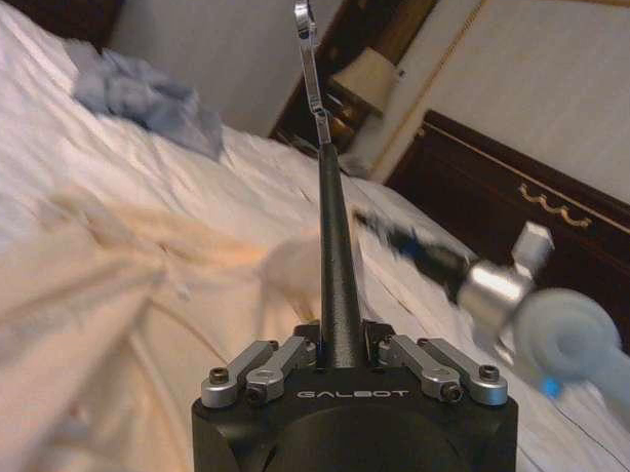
Is pixel column 291, row 199 or pixel column 560, row 439 the nearer one?
Answer:
pixel column 560, row 439
Tell me the distance from the viewpoint to pixel column 589, row 83. [meters]
Answer:
1.86 meters
What's the length of the vector from pixel column 450, row 203 to pixel column 589, row 83 (meters)?
Answer:
0.82 meters
Where along the depth axis is pixel column 571, row 74, counting from the camera (meters)?
Answer:
1.93 meters
Measure the straight-line distance from pixel column 48, row 75 to pixel column 291, row 199. [meters]
Answer:
0.69 meters
Assess if pixel column 450, row 203 is at a larger distance from the camera than pixel column 267, row 187. Reply YES or NO.
Answer:
YES
What's the distance to pixel column 48, row 75 from the camera position (meters)?
Answer:
1.00 meters
